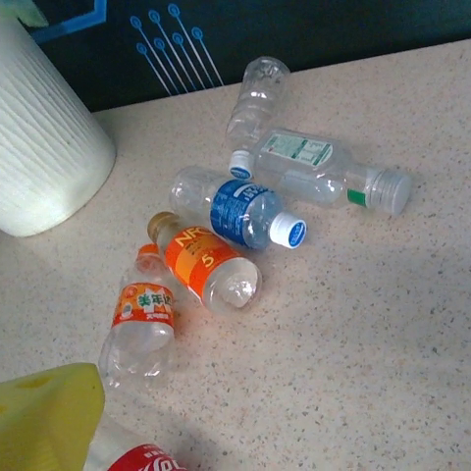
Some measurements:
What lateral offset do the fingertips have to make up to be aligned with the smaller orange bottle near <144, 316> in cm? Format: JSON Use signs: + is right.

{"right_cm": -12.7}

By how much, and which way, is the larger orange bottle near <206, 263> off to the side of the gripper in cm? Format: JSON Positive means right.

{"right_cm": -7.0}

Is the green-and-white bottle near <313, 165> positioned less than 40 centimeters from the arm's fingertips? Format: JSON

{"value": true}

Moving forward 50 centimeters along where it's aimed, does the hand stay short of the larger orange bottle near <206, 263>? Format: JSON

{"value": false}

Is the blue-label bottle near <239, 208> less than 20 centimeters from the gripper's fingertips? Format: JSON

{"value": false}

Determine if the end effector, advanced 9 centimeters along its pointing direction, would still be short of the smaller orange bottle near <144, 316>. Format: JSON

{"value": true}

